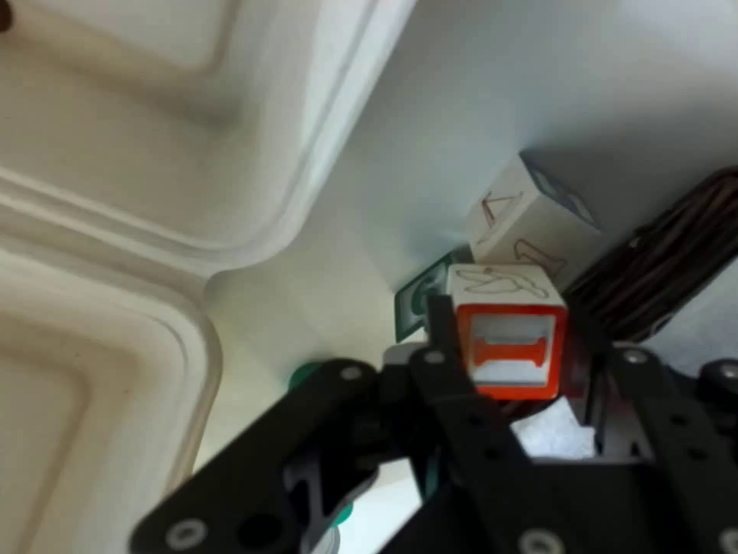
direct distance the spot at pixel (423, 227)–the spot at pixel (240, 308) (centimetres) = 7.9
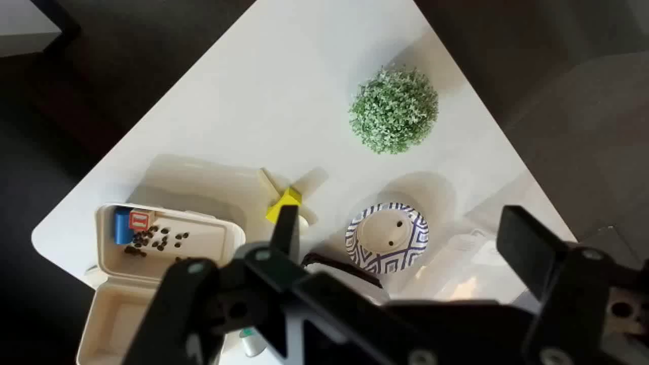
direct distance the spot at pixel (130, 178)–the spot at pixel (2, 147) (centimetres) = 48.0
